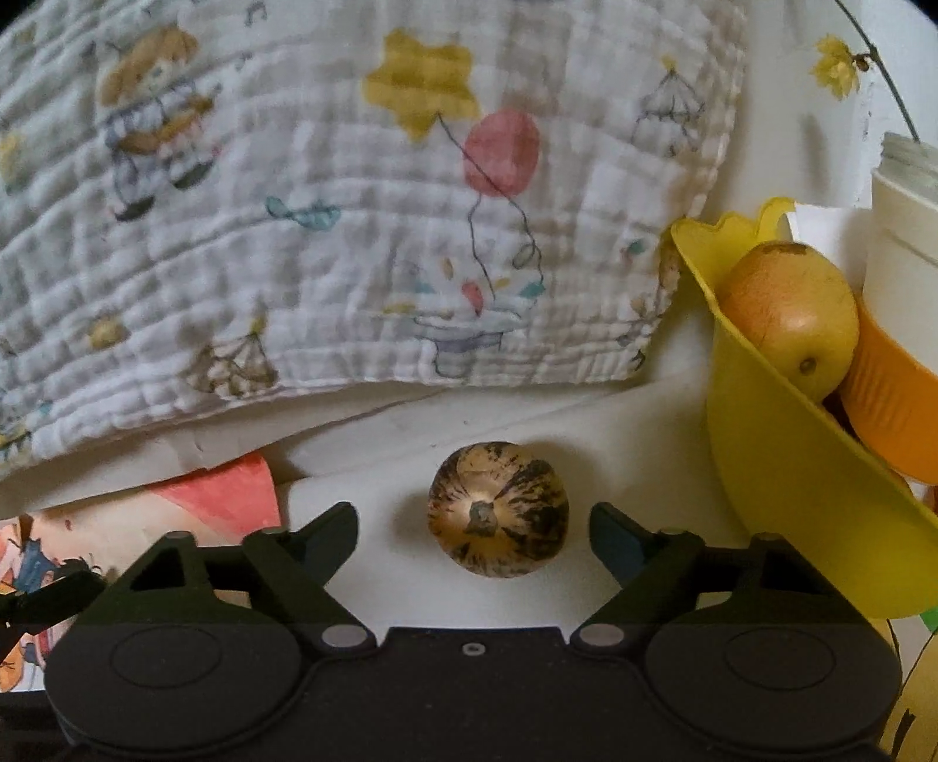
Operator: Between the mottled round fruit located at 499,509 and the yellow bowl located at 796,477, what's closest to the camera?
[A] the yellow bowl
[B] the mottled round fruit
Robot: [A]
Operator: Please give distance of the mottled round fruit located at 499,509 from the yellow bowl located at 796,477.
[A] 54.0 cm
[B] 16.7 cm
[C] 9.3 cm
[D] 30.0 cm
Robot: [C]
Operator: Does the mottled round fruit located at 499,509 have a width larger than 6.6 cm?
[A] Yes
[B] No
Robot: [B]
